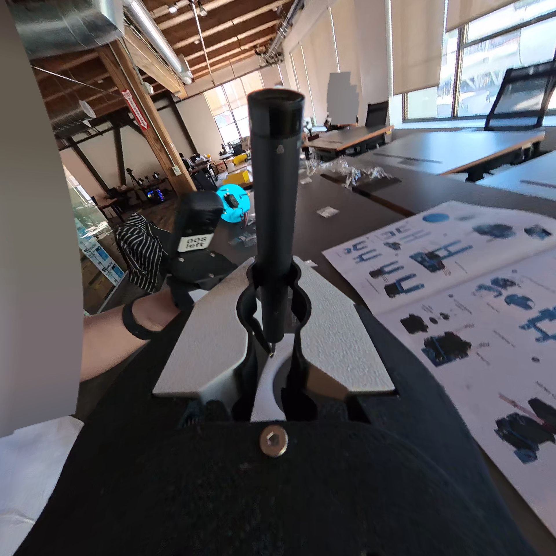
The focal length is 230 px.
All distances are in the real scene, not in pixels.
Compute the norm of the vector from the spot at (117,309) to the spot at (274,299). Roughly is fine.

0.3 m

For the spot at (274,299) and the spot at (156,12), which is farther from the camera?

the spot at (156,12)

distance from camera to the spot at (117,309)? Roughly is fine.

0.3 m

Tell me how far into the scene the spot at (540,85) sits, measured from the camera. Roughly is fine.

1.8 m

